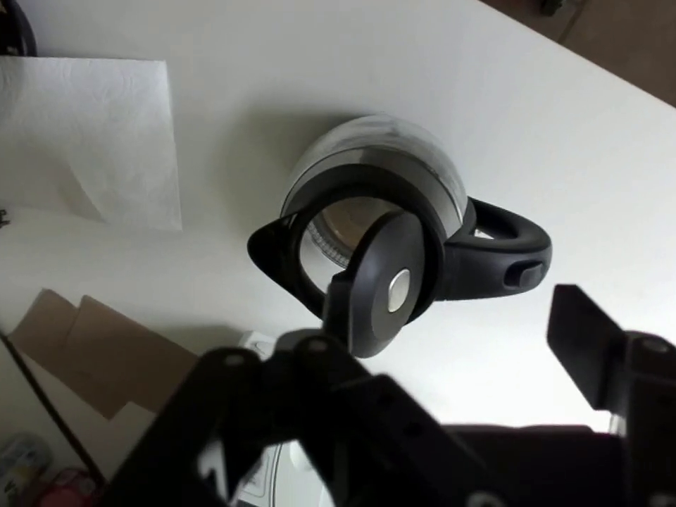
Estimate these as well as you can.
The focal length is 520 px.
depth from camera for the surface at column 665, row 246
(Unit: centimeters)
Depth: 52.3 centimeters.
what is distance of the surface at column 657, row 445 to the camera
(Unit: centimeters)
Around 8.0 centimeters.
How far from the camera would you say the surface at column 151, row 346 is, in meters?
That's 0.652 meters.
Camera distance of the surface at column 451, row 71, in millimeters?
The camera is 498 millimeters from the surface at column 451, row 71.
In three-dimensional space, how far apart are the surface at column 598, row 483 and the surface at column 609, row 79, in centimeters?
approx 49.5 centimeters
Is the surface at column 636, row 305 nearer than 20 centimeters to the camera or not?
No.
